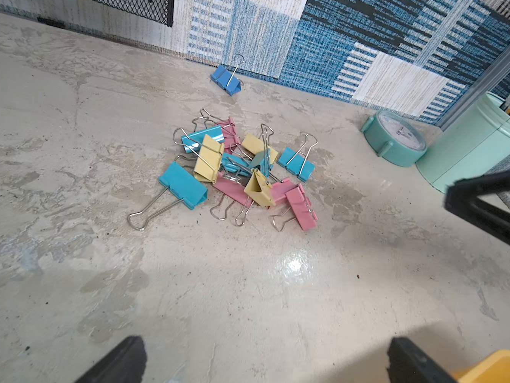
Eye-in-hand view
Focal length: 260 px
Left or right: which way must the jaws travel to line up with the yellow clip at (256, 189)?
Left
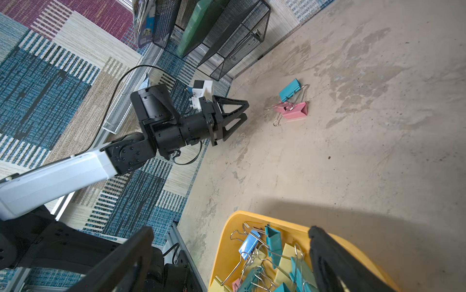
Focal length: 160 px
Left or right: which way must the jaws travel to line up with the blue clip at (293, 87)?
Right
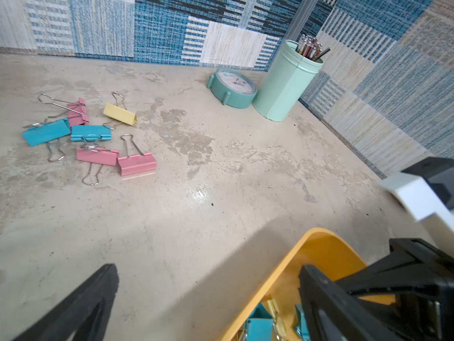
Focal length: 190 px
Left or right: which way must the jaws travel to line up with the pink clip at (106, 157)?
Left
